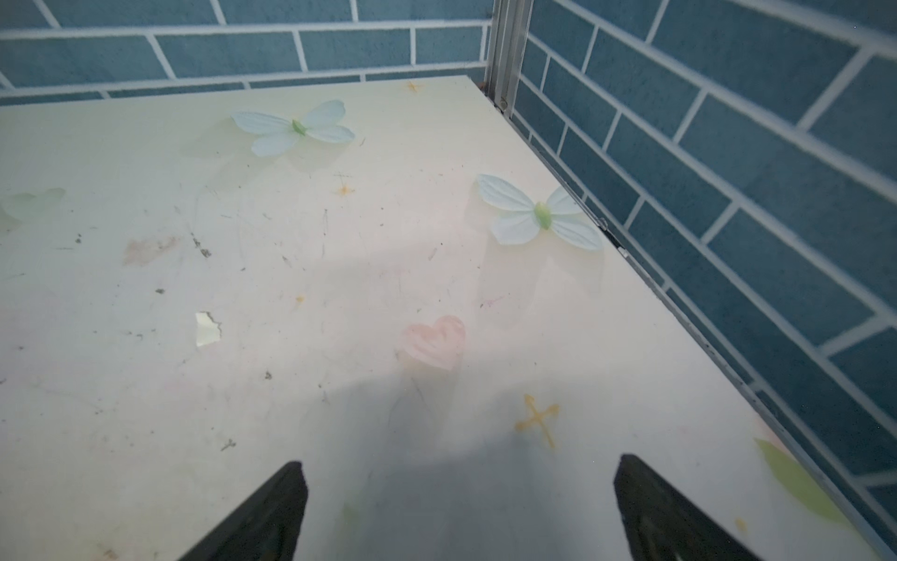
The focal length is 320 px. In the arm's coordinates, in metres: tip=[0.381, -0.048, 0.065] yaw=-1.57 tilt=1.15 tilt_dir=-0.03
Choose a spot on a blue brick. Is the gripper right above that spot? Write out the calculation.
Blue brick: at (758, 53)
Where the gripper would land: (443, 496)
Gap right in the image ≈ 0.186 m
Gap up in the image ≈ 0.208 m
Image right, in the arm's axes = (cos(yaw), sin(yaw)) = (cos(-1.57), sin(-1.57)) = (0.001, -1.000)
Image up, in the arm's axes = (-sin(yaw), cos(yaw)) = (1.000, 0.001)
Move = gap right · image right + gap up · image up = 0.186 · (0.001, -1.000) + 0.208 · (1.000, 0.001) = (0.208, -0.186) m
Target = tip + move = (0.381, -0.048) + (0.208, -0.186) = (0.589, -0.234) m
Length of the move = √(0.208² + (-0.186)²) = 0.279 m
Lined up (within 0.02 m)? 0.279 ≥ 0.02, so no
